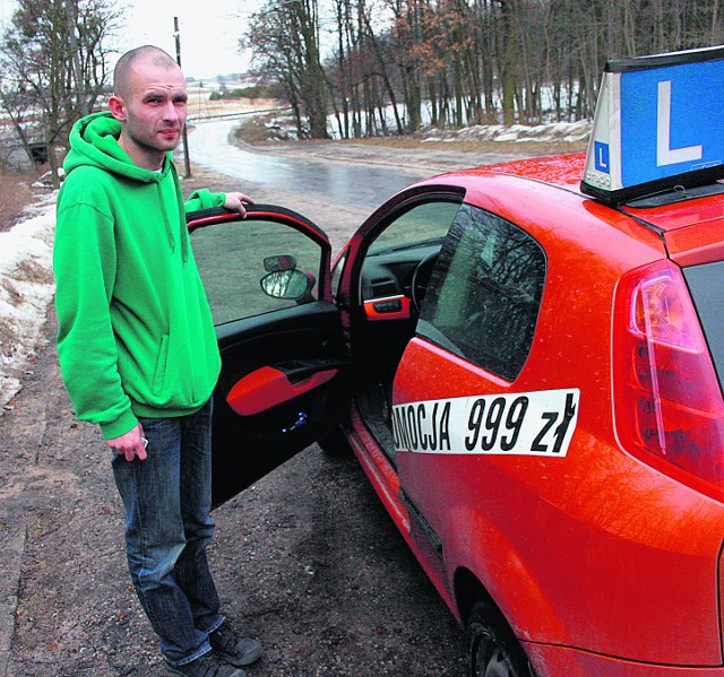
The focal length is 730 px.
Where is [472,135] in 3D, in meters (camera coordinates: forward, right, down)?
(27.83, 4.21, -7.78)

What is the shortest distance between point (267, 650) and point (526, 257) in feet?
5.69

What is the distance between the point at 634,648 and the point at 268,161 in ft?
102

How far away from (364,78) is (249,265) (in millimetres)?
44512

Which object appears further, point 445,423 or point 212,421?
point 212,421

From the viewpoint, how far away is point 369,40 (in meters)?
43.2

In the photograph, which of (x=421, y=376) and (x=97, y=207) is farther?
(x=421, y=376)

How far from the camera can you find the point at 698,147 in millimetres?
1746

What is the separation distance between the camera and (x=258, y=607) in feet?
9.50

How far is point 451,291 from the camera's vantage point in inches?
89.4

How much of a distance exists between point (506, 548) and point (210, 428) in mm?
1174

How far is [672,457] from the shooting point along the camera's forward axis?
1.38m

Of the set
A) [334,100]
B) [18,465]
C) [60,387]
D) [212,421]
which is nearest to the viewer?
[212,421]

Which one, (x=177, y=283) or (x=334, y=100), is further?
(x=334, y=100)

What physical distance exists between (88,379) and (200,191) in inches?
47.1

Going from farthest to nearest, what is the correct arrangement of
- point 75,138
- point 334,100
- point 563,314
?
1. point 334,100
2. point 75,138
3. point 563,314

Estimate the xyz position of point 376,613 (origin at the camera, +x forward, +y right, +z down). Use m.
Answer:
(2.80, 0.05, 1.06)

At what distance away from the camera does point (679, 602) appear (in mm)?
1303

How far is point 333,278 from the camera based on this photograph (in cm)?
374

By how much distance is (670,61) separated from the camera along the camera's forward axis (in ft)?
5.38

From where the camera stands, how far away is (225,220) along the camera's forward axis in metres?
2.77

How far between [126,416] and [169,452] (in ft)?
0.81

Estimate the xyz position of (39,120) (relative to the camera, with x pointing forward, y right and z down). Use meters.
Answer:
(23.36, -10.36, -7.00)
